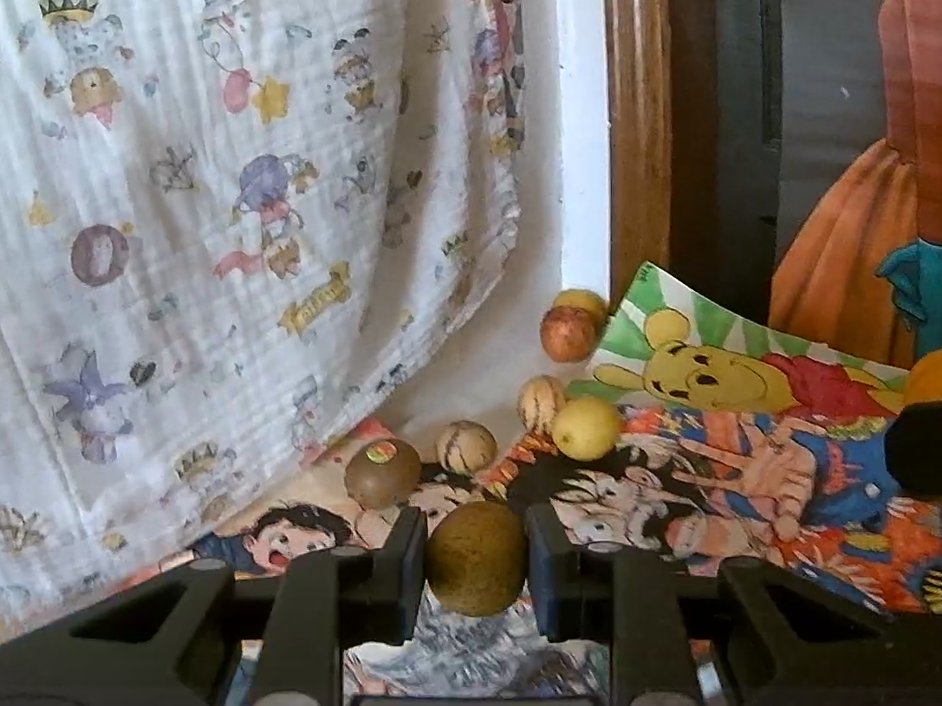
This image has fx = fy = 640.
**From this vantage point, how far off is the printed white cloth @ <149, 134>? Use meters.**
0.321 meters

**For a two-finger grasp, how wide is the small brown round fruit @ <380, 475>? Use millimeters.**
59 millimeters

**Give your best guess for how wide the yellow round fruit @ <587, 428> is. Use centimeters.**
5.6 centimeters

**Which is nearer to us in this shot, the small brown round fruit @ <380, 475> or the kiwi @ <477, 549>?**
The kiwi

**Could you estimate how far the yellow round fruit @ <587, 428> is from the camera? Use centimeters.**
53.2 centimeters

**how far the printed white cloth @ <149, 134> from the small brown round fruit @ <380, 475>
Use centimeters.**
29.3 centimeters

